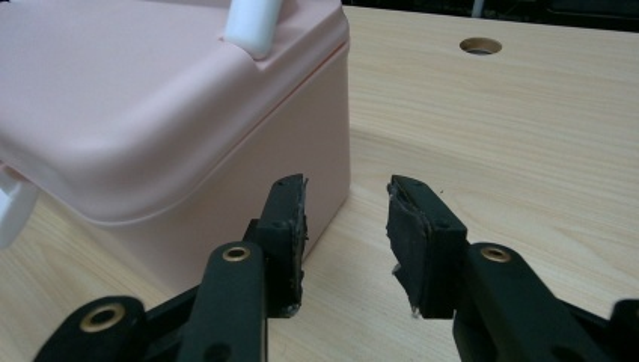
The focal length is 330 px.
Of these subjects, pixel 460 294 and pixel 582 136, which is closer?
pixel 460 294

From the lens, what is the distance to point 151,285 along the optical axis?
0.747ft

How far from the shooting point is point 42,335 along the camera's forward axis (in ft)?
0.697

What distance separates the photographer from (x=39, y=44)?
14.7 cm

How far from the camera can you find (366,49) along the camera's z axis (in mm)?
437

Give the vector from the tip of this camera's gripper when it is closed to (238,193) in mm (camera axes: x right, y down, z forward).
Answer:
(-43, -1, 28)

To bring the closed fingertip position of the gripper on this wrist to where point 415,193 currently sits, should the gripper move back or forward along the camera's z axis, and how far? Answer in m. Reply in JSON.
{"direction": "back", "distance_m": 0.022}

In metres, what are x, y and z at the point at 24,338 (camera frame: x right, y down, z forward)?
(-0.192, 0.103, 0.213)

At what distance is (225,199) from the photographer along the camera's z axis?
13.4 centimetres

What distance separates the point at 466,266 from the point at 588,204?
23.3cm

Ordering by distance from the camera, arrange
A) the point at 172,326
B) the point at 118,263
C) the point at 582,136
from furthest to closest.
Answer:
the point at 582,136, the point at 118,263, the point at 172,326

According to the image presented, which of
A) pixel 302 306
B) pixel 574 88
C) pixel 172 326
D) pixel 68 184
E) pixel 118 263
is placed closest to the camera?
pixel 172 326

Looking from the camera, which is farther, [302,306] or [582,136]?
[582,136]

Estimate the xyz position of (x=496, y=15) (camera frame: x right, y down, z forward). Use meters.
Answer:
(0.919, -0.851, 1.681)

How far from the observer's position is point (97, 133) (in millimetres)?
96

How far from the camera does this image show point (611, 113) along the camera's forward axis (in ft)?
0.984

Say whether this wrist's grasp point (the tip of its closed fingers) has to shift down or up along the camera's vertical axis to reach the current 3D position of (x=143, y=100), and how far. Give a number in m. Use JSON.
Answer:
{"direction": "up", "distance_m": 0.032}

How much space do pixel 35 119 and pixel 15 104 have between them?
0.053 ft

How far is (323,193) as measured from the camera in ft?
0.716

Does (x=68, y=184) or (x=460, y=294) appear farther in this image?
(x=68, y=184)

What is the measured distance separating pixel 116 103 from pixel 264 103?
5.2 centimetres

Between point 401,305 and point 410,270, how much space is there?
0.132 metres

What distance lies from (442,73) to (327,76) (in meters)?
0.260

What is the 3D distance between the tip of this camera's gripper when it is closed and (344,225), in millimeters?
137

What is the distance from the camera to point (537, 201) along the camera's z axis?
0.243m

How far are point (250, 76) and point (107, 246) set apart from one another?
0.693 ft

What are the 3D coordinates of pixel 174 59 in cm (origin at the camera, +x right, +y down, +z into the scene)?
(-5.4, -4.5, 12.1)
